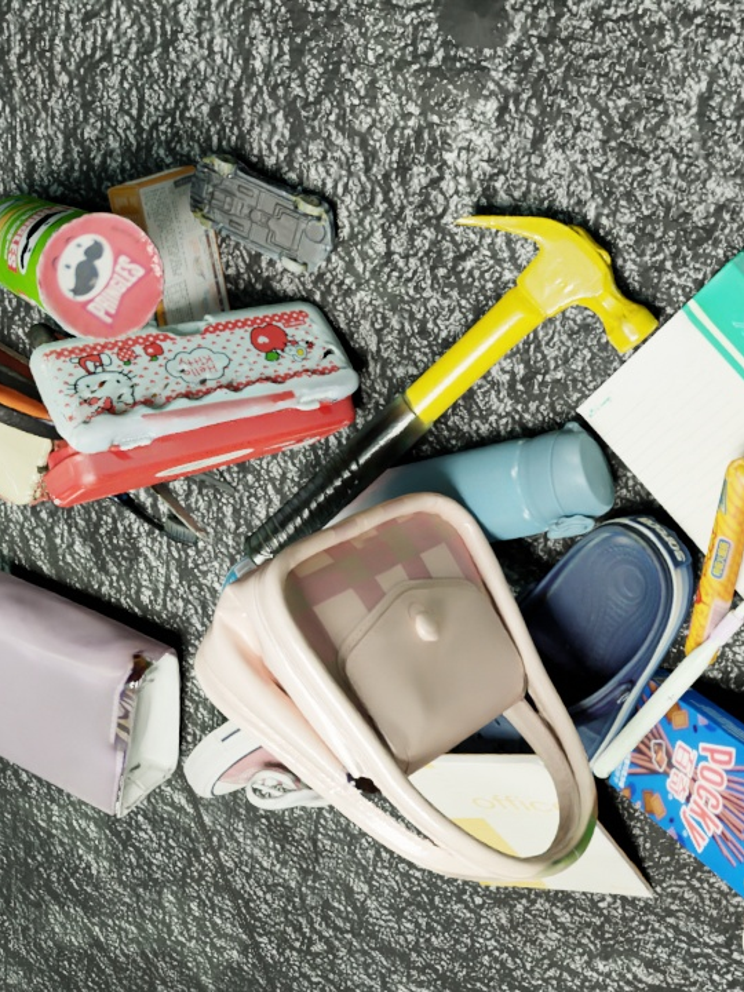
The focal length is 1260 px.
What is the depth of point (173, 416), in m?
0.756
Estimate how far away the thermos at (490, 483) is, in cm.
83.2
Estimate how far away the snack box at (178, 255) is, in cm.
84.8
